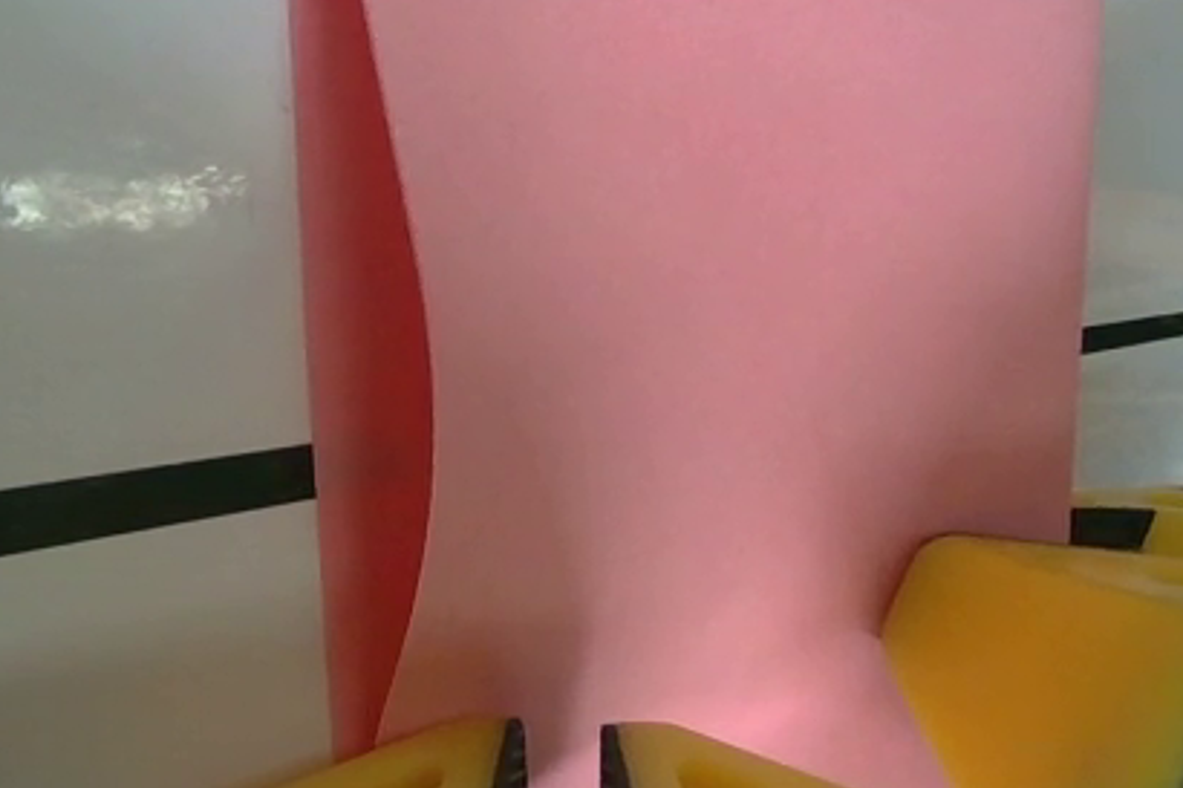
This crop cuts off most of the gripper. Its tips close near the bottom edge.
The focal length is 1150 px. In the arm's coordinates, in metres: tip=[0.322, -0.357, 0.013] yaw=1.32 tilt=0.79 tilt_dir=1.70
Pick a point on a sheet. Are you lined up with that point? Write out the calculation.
Sheet: at (722, 238)
Where the gripper would land if lowered vertically: (524, 749)
Offset right in the image: about 0.023 m
Offset up in the image: about 0.043 m
Image right, in the arm's axes = (cos(yaw), sin(yaw)) = (cos(1.32), sin(1.32)) = (0.248, 0.969)
Image up, in the arm's axes = (-sin(yaw), cos(yaw)) = (-0.969, 0.248)
Move = offset right * image right + offset up * image up = 0.023 * (0.248, 0.969) + 0.043 * (-0.969, 0.248) = (-0.036, 0.033) m
Target = tip + move = (0.322, -0.357) + (-0.036, 0.033) = (0.286, -0.324) m
Distance to move = sqrt((-0.036)^2 + 0.033^2) = 0.049 m
Lined up (within 0.02 m)? 0.049 >= 0.02, so no
